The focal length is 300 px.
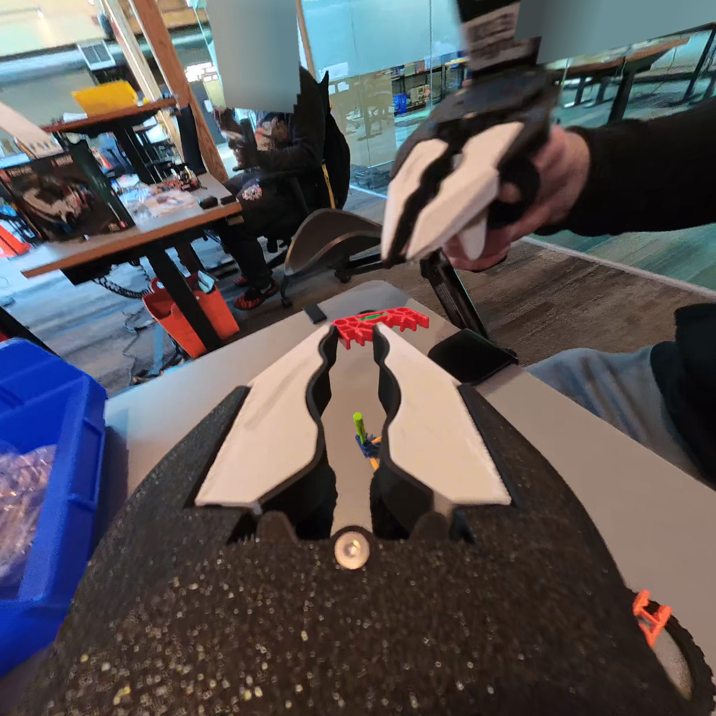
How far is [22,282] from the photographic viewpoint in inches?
122.56

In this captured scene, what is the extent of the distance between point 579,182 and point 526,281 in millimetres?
1538

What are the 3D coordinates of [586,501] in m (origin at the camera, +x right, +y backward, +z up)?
(0.138, -0.181, -0.086)

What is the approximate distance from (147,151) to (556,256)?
603.2 centimetres

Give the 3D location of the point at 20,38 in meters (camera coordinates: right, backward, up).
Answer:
(-4.442, -3.952, 4.207)

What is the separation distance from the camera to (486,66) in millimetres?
200

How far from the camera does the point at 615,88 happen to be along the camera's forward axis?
4.045 meters

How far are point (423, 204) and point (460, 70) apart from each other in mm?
4269

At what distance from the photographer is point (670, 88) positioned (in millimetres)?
3604

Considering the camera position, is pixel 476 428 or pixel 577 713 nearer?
pixel 577 713

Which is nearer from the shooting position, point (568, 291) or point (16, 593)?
point (16, 593)

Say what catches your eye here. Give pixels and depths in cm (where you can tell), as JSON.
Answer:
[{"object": "flat red connector", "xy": [364, 325]}, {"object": "person", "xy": [279, 174], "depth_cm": 136.8}, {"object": "grey table", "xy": [217, 379], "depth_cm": 32.6}]

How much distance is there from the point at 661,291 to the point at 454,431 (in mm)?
1860

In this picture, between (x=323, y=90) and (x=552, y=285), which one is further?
(x=552, y=285)

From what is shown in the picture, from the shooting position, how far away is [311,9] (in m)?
2.622

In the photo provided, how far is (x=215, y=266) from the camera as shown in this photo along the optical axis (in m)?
2.482

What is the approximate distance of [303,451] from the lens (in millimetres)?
73

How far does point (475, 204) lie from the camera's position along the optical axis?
160 millimetres
